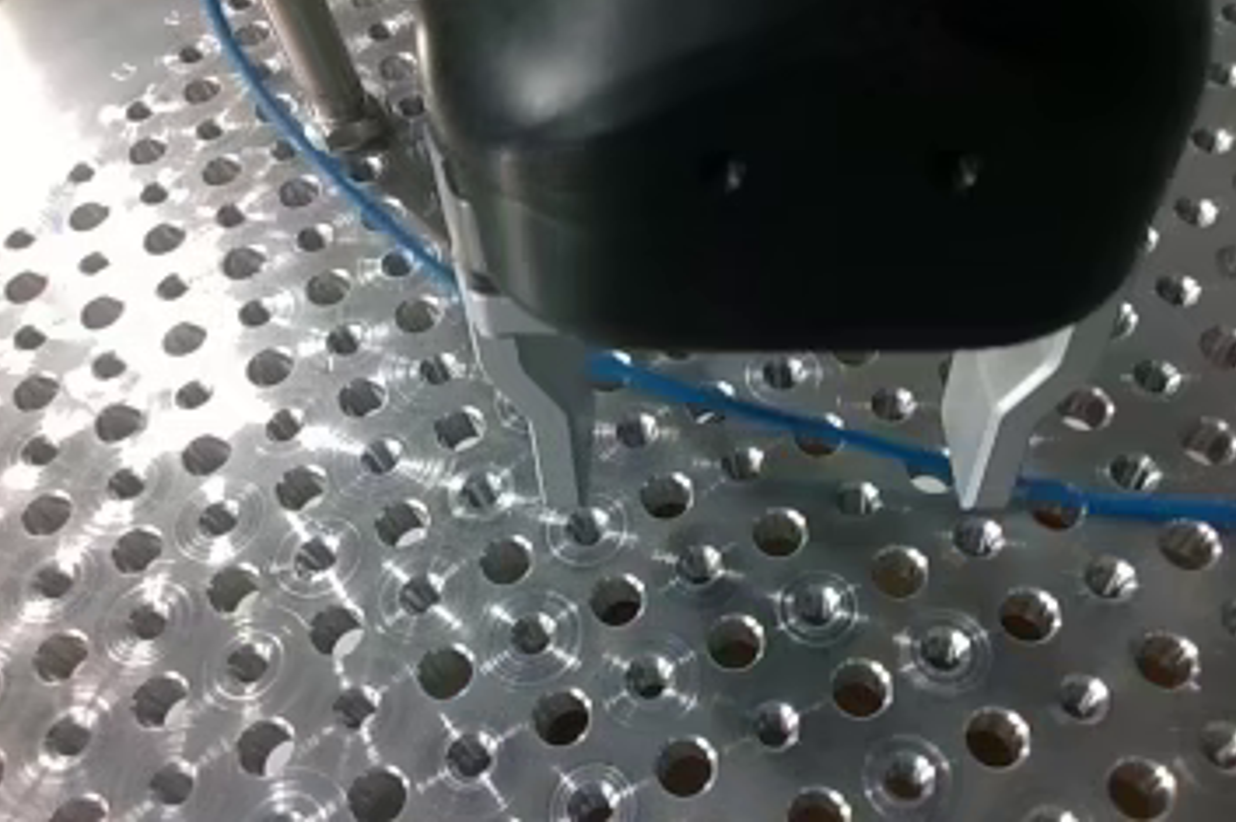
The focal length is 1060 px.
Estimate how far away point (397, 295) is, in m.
0.207
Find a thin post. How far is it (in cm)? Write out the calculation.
Position in the image: (306, 54)
Opposite edges: (294, 73), (345, 49)
Apparent size = √((345 − 294)² + (73 − 49)²) = 56 px
Real size ≈ 1.1 cm
Depth = focal length × real size / apparent size = 1060 × 1.1 / 56 = 20.8 cm
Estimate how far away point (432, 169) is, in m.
0.223
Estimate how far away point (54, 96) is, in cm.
24.6
